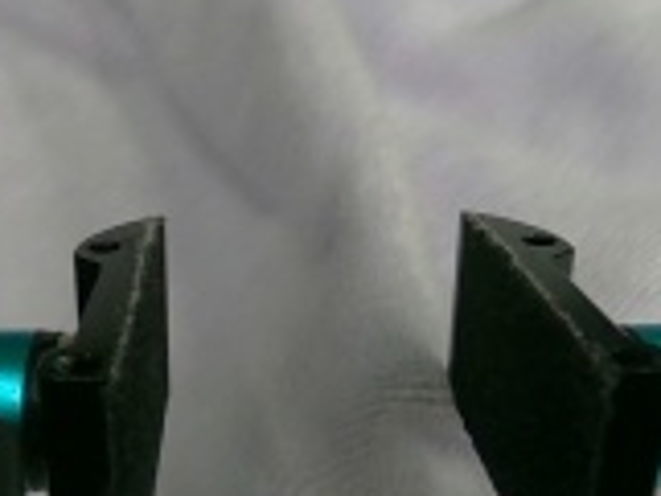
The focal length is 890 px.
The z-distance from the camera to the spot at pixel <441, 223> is 185 millimetres.
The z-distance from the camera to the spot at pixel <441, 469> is 137 millimetres.
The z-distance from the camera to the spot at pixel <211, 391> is 170 millimetres.
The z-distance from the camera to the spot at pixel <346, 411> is 144 millimetres.
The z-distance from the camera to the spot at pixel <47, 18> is 232 millimetres.
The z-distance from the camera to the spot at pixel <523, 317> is 96 millimetres.
